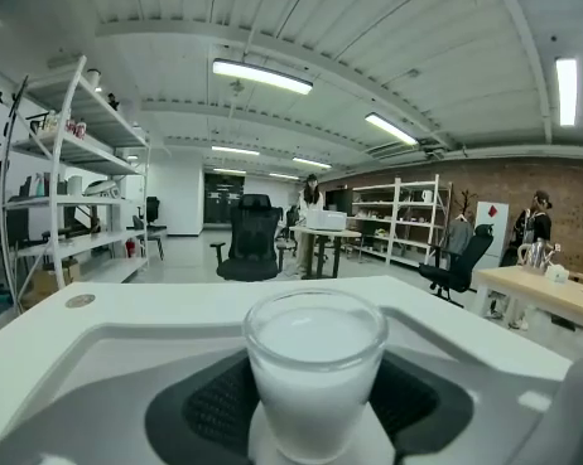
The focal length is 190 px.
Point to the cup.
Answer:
(314, 364)

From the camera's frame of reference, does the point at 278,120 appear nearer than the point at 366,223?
Yes

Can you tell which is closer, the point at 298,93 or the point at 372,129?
the point at 298,93

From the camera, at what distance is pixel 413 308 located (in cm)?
21.8

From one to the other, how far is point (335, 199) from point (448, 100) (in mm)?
2440

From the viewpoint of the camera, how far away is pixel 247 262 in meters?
1.320

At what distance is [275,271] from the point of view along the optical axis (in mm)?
1191

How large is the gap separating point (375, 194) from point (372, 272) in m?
1.988

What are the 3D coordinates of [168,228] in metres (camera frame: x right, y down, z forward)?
(-3.001, -0.145, 4.340)

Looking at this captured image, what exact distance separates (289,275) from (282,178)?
2980mm

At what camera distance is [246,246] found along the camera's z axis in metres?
1.434

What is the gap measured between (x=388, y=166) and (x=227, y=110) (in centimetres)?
304.5

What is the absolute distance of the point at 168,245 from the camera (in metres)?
3.403

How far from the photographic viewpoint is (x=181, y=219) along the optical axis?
4.412 meters

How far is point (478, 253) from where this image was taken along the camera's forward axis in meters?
1.057

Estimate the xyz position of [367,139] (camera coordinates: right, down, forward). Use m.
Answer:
(1.298, -1.682, 3.061)

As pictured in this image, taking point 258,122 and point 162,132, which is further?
point 162,132

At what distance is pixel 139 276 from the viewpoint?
178.1cm
